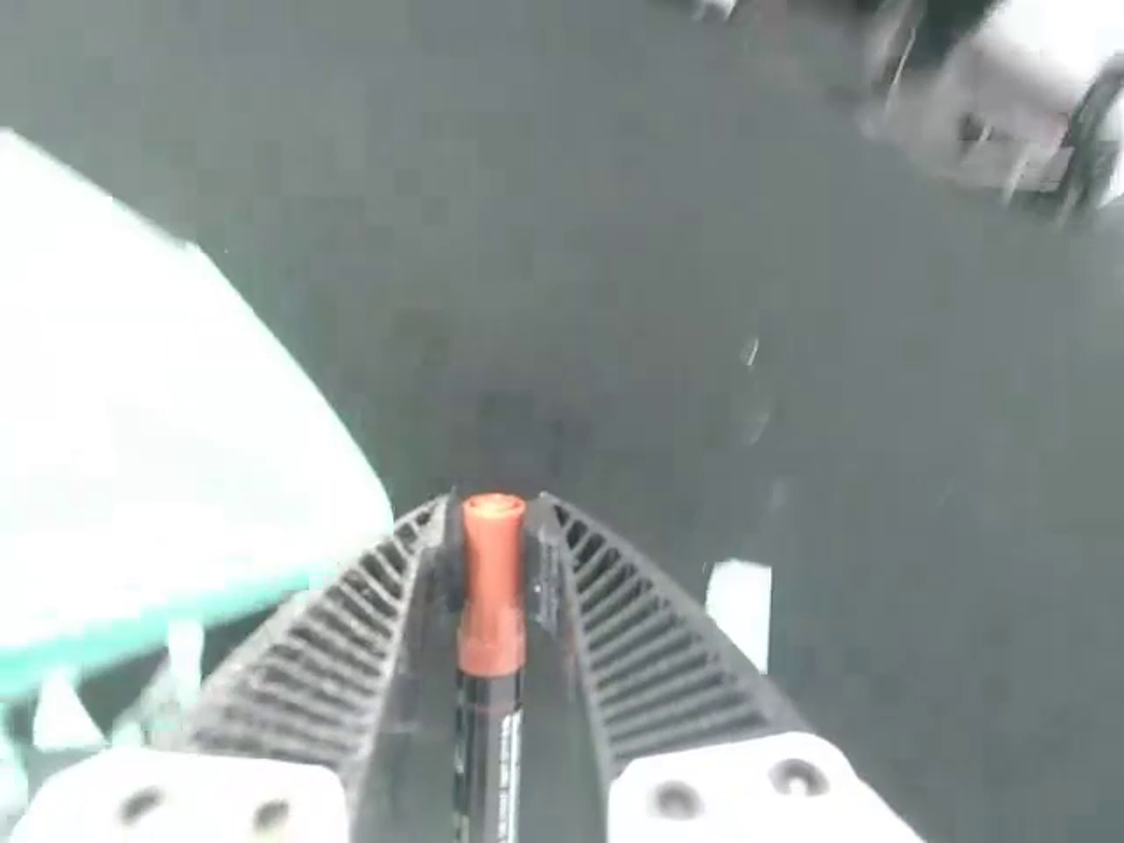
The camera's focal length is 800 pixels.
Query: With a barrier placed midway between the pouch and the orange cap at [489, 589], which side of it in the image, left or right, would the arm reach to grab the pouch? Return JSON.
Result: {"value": "left"}
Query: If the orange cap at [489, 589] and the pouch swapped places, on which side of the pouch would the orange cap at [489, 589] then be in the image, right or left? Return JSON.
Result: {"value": "left"}
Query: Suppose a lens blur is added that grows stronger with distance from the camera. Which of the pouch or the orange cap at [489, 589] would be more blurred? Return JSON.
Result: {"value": "the pouch"}
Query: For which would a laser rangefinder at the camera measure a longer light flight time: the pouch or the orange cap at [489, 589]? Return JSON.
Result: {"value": "the pouch"}
